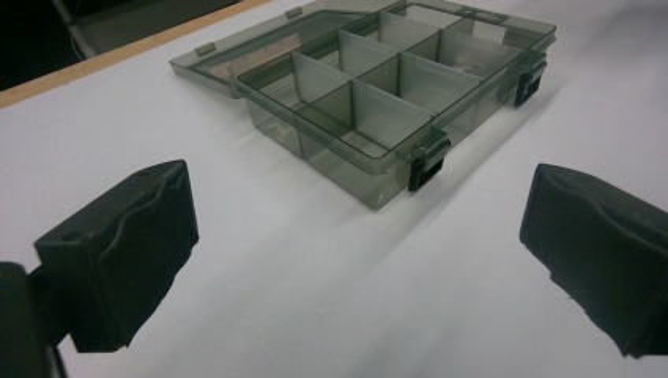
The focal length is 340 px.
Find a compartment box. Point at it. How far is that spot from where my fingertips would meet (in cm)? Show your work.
Where the fingertips would meet: at (349, 174), depth ≈ 10.8 cm
Compartment box: at (372, 79), depth ≈ 23.0 cm
Forward = object depth - fingertip depth = 23.0 - 10.8 = 12.2 cm
Right of the fingertips ≈ 2.1 cm
Down from the fingertips ≈ -6.9 cm
Distance = sqrt(forward^2 + right^2 + down^2) = sqrt(12.2^2 + 2.1^2 + (-6.9)^2) = 14.2 cm
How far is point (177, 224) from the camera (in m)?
0.08
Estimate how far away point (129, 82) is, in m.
0.34
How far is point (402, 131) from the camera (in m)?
0.21
